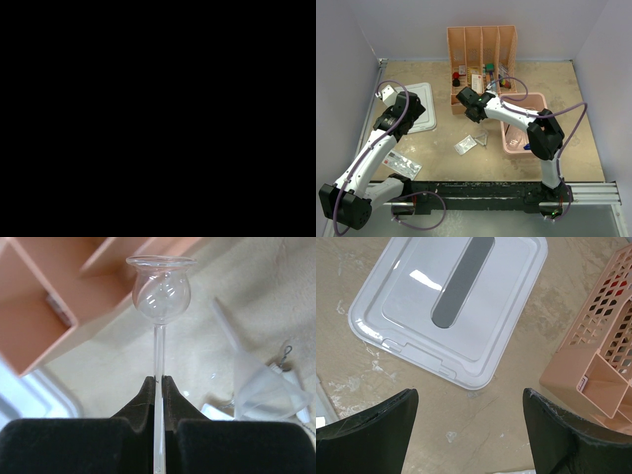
Prompt: Please identify which of the organizer @ <624, 351> and the white lid @ <455, 306> is closest to the gripper fingertips.
A: the organizer
B: the white lid
Response: B: the white lid

